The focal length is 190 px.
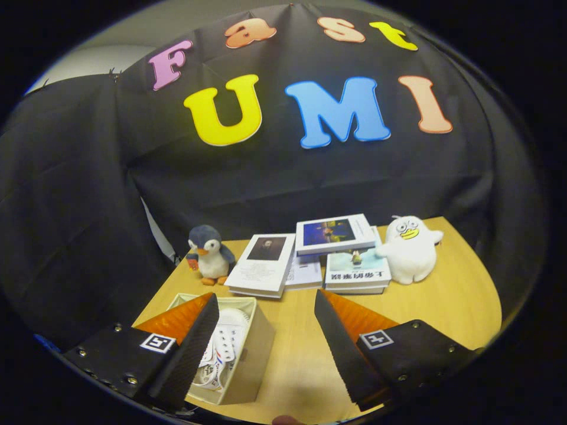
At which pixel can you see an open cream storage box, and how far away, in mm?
(257, 349), 269 mm

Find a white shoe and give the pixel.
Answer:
[227,345]

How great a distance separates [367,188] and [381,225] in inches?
8.44

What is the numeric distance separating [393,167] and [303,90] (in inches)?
19.41

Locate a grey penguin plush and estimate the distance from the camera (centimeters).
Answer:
[209,254], 55.5 centimeters

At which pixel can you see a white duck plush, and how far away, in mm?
(409, 248), 423 mm

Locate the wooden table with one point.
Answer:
[449,307]

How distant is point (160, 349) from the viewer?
0.050 metres

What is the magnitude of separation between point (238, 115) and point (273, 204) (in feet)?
1.545

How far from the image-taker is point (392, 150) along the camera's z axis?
0.651m

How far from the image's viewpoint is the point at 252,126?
703mm

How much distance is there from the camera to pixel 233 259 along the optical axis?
0.593m

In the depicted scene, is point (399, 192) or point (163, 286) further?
point (399, 192)

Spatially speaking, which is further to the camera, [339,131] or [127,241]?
[127,241]

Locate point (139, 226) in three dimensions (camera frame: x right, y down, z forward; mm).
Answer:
(-805, 86, 872)

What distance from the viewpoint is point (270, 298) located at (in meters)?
0.517

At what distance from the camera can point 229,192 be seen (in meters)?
0.857

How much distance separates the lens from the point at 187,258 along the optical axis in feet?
1.996

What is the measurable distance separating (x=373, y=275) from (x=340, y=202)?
43.8 cm

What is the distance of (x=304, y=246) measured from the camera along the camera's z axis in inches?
22.65

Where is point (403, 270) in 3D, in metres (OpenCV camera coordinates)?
(0.326, 0.173, 0.428)

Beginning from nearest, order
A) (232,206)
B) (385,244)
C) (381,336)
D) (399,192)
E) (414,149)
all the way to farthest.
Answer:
1. (381,336)
2. (385,244)
3. (414,149)
4. (399,192)
5. (232,206)
